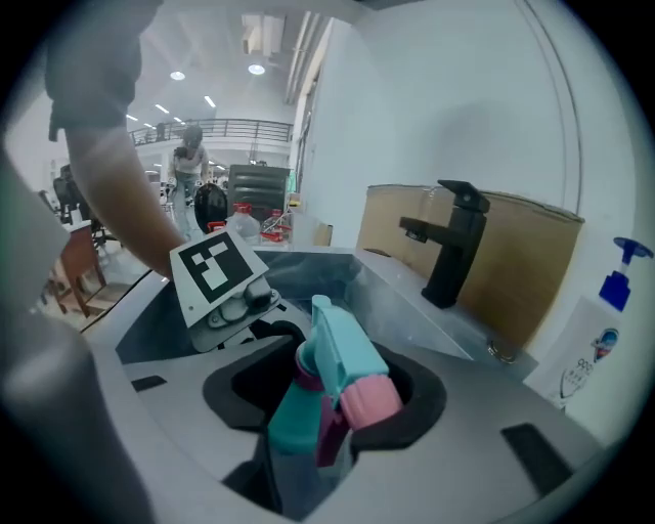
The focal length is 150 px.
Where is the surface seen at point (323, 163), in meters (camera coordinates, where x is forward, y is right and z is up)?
(1.277, -0.014, 0.879)

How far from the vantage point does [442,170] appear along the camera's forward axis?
30.1 centimetres

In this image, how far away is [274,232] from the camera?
0.874m

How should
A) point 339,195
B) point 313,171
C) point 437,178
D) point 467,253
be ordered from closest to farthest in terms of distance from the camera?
point 467,253, point 437,178, point 339,195, point 313,171

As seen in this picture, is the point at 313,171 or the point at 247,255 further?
the point at 313,171

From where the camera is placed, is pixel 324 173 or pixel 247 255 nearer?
pixel 247 255

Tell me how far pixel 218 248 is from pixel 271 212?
1.241 metres

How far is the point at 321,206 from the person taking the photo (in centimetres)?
128.9

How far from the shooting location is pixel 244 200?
114.3 centimetres

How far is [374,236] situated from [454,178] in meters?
0.321

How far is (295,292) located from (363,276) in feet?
0.554

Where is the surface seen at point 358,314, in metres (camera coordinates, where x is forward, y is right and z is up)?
(0.341, 0.077, -0.129)

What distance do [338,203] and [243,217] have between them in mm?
702

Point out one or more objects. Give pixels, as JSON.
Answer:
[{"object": "black faucet", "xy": [450, 246]}, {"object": "cardboard panel", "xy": [512, 267]}, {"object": "pink nozzle", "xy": [367, 400]}]

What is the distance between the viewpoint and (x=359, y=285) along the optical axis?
0.343 metres

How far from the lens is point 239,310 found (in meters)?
0.133

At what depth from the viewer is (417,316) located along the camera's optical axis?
192 millimetres

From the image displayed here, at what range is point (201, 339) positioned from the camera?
0.358 feet
